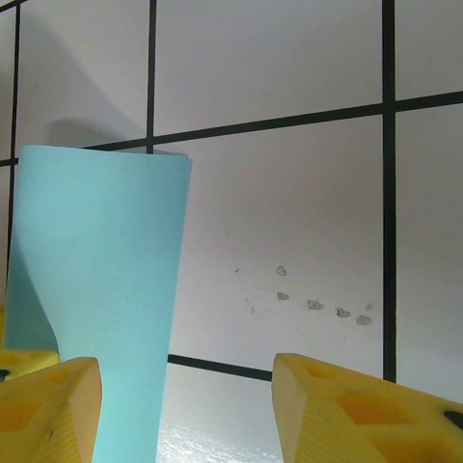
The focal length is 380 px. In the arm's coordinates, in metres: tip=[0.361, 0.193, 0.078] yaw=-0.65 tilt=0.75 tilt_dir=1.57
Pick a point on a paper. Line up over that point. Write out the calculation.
Paper: at (99, 290)
Spot straight below the gripper: (266, 337)
Gap right in the picture: about -0.081 m
Gap up in the picture: about 0.019 m
Picture right, in the arm's axes = (cos(yaw), sin(yaw)) = (cos(-0.65), sin(-0.65)) = (0.796, -0.605)
Picture up, in the arm's axes = (-sin(yaw), cos(yaw)) = (0.605, 0.796)
Move = gap right * picture right + gap up * picture up = -0.081 * (0.796, -0.605) + 0.019 * (0.605, 0.796) = (-0.053, 0.064) m
Target = tip + move = (0.361, 0.193) + (-0.053, 0.064) = (0.308, 0.257) m
Length of the move = sqrt((-0.053)^2 + 0.064^2) = 0.083 m
Lined up before the move (within 0.02 m)? 0.083 >= 0.02, so no
